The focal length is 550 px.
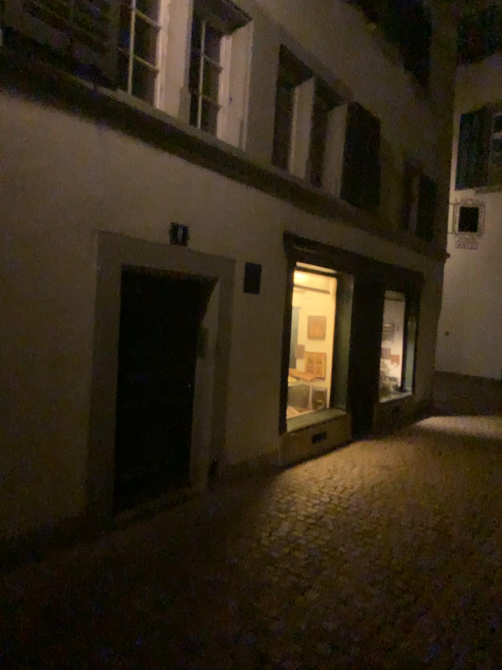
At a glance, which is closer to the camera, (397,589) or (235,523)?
(397,589)

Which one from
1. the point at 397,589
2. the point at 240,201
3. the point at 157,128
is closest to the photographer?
the point at 397,589

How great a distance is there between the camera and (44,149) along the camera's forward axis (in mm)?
3227

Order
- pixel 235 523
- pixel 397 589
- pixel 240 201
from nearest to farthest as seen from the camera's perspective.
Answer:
pixel 397 589
pixel 235 523
pixel 240 201

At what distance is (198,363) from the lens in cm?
486

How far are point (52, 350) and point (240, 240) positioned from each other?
212cm

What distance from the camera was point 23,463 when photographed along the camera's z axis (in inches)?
128

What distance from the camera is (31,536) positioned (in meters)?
3.33

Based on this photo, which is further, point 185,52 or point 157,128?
point 185,52

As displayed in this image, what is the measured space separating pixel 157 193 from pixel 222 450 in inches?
91.7

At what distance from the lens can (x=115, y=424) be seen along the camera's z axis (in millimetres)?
4098

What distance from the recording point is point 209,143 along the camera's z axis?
14.6 feet

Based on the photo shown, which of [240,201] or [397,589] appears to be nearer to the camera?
[397,589]

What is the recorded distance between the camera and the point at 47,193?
3.26 meters

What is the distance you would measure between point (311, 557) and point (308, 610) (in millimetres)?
672

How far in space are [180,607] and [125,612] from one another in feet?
0.98

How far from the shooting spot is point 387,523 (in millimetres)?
4527

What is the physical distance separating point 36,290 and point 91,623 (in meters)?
1.83

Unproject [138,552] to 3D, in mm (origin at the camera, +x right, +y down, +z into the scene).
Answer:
(-735, 1480, 3650)

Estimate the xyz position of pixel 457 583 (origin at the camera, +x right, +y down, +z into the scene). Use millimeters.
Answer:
(1353, 1667, 3605)

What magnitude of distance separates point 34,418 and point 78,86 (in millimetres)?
2010

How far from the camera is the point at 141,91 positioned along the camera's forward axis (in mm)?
3949

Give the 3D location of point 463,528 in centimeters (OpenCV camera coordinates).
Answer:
(175, 166, 456)
